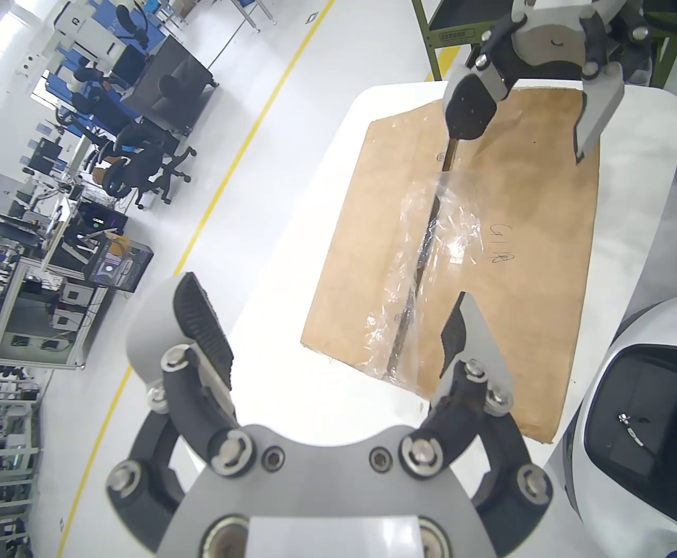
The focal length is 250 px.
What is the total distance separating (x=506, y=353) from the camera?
192mm

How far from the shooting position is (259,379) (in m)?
0.53

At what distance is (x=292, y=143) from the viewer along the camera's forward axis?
1.81m

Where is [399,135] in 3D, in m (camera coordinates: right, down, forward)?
(0.086, -0.180, 0.305)

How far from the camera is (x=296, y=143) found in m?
1.79

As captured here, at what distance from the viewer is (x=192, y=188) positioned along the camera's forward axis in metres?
2.47

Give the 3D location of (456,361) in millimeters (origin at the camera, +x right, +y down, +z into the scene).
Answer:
(46, 29, 91)

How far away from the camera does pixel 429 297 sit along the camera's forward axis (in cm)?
23.5

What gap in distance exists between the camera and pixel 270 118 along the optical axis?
2.07 metres

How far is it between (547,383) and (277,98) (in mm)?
2606

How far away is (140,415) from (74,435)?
1.51 meters

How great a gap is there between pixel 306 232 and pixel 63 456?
12.977ft

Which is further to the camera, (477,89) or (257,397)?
(257,397)

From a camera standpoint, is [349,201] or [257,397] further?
[257,397]

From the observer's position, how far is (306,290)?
527 mm

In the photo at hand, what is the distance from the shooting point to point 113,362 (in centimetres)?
231.4

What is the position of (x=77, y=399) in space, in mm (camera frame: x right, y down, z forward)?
(-2788, 1309, 2586)

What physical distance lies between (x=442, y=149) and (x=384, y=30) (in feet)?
6.95

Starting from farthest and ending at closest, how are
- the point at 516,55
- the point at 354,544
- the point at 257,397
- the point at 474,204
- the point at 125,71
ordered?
1. the point at 125,71
2. the point at 257,397
3. the point at 474,204
4. the point at 516,55
5. the point at 354,544

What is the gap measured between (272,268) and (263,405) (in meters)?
0.30

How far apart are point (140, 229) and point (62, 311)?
1.19 metres

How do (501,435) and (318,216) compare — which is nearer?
(501,435)

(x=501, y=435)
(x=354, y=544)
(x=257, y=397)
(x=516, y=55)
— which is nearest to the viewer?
(x=354, y=544)
